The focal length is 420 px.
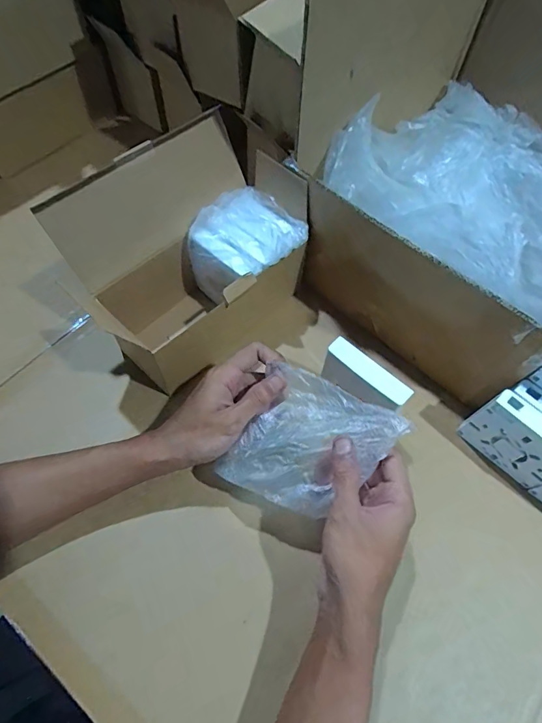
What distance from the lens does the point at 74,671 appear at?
0.339 m

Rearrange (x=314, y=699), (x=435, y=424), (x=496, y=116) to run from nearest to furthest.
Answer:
(x=314, y=699) < (x=435, y=424) < (x=496, y=116)

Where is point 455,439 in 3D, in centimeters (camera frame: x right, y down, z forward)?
(19.5, 8.3, 44.7)

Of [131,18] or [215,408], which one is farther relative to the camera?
[131,18]

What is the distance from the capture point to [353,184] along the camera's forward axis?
0.445m

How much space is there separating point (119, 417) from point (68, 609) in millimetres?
177

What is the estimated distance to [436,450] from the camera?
44.1 cm

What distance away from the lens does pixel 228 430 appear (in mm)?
363

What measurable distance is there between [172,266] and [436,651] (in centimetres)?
46.0

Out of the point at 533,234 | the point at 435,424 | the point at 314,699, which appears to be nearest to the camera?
the point at 314,699

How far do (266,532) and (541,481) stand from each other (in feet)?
0.883

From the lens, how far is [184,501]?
1.343 feet

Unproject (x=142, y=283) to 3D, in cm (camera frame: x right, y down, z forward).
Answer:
(-15.0, -9.1, 49.4)

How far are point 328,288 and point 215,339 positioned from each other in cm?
15.1

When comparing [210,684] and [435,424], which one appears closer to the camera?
[210,684]

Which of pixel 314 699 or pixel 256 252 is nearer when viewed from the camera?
pixel 314 699

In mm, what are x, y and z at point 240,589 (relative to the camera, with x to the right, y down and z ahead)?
(-28, 202, 374)

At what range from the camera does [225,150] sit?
453 mm

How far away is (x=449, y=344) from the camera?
42.2 centimetres

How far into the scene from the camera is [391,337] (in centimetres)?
48.0

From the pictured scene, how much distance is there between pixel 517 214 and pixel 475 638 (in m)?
0.395

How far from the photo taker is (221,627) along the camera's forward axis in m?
0.360

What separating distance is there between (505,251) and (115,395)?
0.410 metres
